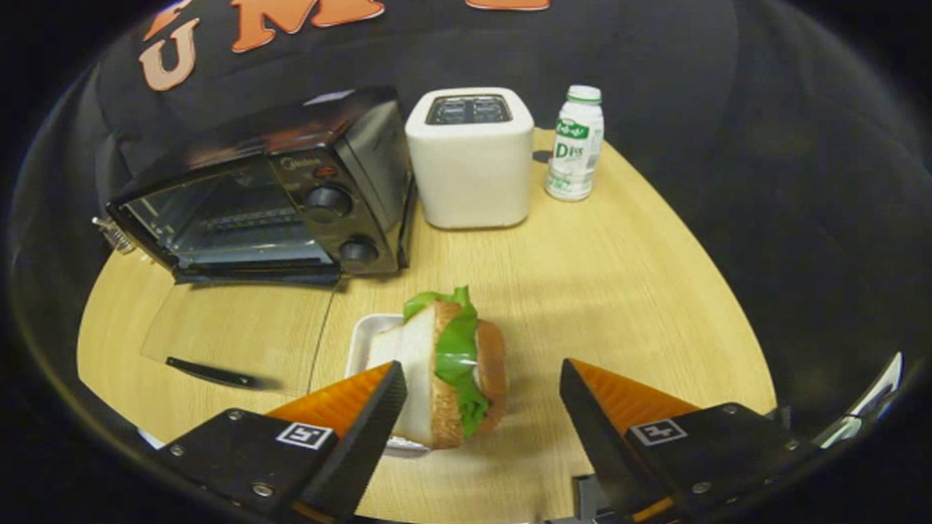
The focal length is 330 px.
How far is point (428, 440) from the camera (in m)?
0.120
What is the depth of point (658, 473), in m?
0.052
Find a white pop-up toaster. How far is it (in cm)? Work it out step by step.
Position in the image: (471, 159)
Edge pixels: (410, 159), (531, 155)
Apparent size = √((531 − 410)² + (159 − 155)²) = 121 px
Physical size ≈ 11.6 cm
Depth = focal length × physical size ÷ apparent size = 330 × 11.6 ÷ 121 = 31.6 cm
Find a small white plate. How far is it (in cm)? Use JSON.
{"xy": [365, 335], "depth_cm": 24.3}
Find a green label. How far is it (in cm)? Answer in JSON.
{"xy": [573, 130], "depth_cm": 33.5}
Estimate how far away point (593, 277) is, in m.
0.327
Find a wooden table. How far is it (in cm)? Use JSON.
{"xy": [624, 283], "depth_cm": 31.9}
